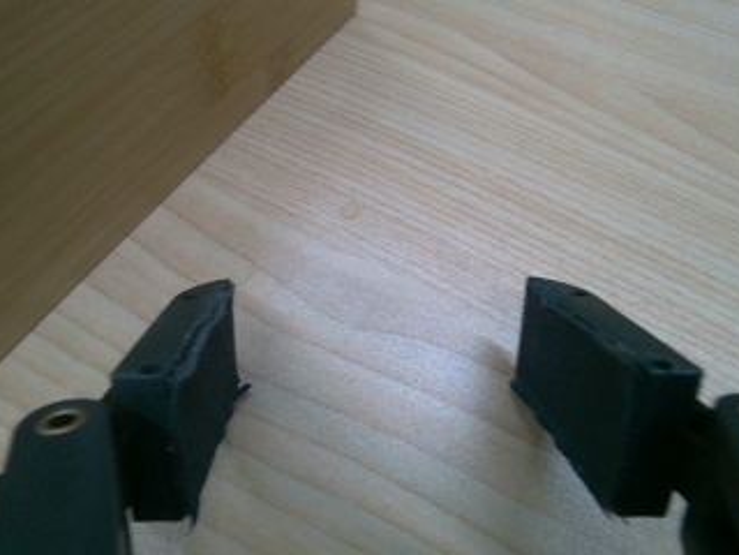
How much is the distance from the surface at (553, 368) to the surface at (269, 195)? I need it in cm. approx. 8.2 cm
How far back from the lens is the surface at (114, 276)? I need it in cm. approx. 11.5 cm
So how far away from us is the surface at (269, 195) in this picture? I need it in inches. approx. 5.1 in
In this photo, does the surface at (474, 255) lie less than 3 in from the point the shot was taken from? nope
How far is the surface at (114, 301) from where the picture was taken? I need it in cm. approx. 11.2 cm
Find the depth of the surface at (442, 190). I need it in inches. approx. 5.3 in
